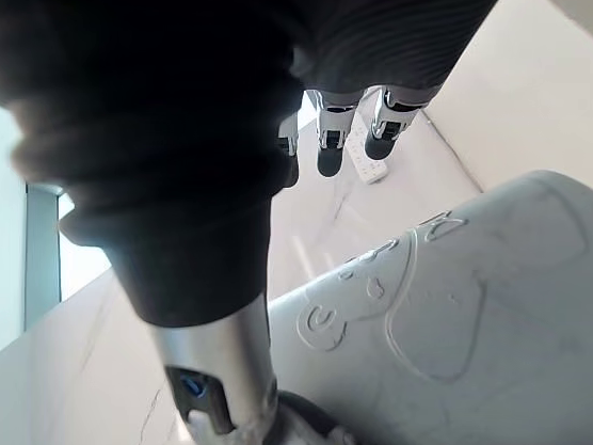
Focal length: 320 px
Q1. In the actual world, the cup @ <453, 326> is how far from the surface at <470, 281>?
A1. 10 mm

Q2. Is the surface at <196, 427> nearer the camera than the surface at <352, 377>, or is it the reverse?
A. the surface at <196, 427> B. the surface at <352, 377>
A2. A

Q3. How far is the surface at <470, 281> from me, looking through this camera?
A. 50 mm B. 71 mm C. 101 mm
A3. B

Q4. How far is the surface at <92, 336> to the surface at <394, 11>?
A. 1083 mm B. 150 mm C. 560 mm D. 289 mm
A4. A

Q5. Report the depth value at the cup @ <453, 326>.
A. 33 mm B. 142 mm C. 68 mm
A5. C

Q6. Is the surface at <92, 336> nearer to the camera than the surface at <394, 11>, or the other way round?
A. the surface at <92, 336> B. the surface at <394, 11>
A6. B

